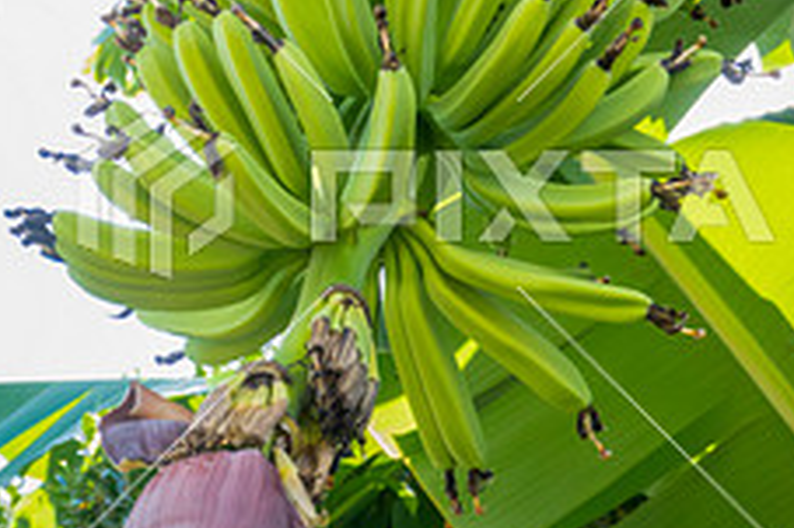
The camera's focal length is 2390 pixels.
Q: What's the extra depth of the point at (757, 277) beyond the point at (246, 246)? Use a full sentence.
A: How much farther the point at (757, 277) is than the point at (246, 246) from the camera: 68 cm.
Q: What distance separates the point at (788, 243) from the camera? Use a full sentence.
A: From where the picture was taken, the point at (788, 243) is about 237 cm away.
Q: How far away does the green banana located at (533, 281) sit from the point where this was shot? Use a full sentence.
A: The distance from the camera to the green banana located at (533, 281) is 161 cm.
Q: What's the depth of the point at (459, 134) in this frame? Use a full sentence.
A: From the viewpoint of this photo, the point at (459, 134) is 170 cm away.
